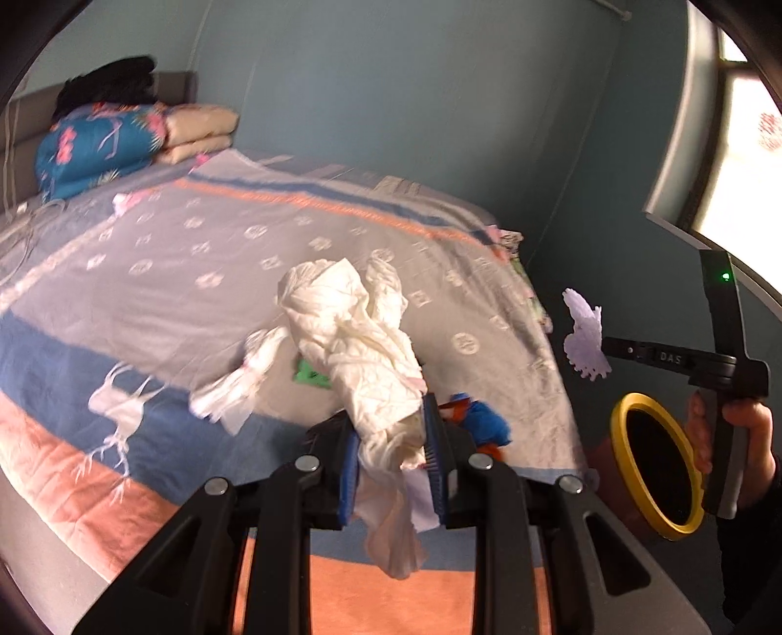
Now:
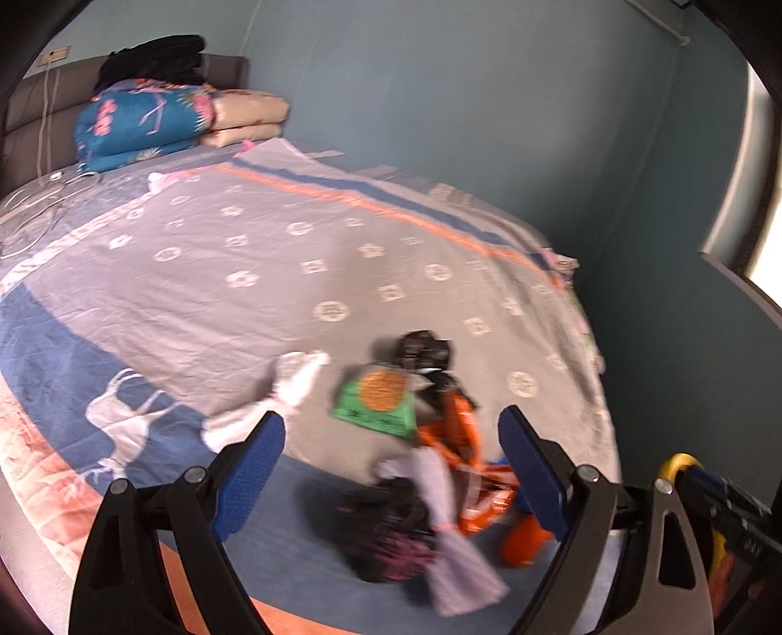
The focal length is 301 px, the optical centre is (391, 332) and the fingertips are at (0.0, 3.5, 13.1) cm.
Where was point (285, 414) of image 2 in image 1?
[253, 379]
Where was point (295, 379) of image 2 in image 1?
[260, 351]
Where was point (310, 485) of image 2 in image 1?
[280, 435]
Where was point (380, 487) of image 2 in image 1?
[332, 419]
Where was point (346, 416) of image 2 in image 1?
[307, 378]
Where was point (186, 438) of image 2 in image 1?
[176, 410]
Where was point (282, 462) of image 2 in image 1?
[256, 419]
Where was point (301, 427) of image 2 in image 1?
[269, 390]
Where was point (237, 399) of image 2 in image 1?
[215, 374]
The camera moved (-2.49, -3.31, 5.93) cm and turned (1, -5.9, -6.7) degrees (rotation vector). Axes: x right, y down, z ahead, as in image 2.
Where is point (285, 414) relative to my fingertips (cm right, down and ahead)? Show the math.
In image 1: (253, 379)
Lens distortion: small
Without the rotation = (253, 379) rotated by (-1, 5.9, 6.7) degrees = (284, 368)
Disparity in y = 368 − 414 = -46 px
Pixels from centre = 368 − 332 = 36 px
Depth = (focal length × move down − pixels from centre × move ahead) ÷ disparity = (301 × (-3.31) − 36 × 5.93) ÷ (-46) = (-996.31 − 213.48) ÷ (-46) = -1209.79 ÷ (-46) = 26.3 cm
Right of the camera ≈ -10.0 cm
Down from the camera ≈ 7.7 cm
Offset = (right, down, depth) − fingertips = (-10.0, 7.7, 26.3) − (0.0, 3.5, 13.1) = (-10.0, 4.2, 13.2) cm
Between the fingers? no
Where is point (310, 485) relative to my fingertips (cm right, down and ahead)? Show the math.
In image 1: (280, 435)
Lens distortion: too large to triangulate
Depth ≈ 22.3 cm
Right of the camera ≈ -6.9 cm
Down from the camera ≈ 12.9 cm
Offset = (right, down, depth) − fingertips = (-6.9, 12.9, 22.3) − (0.0, 3.5, 13.1) = (-6.9, 9.4, 9.2) cm
Between the fingers? no
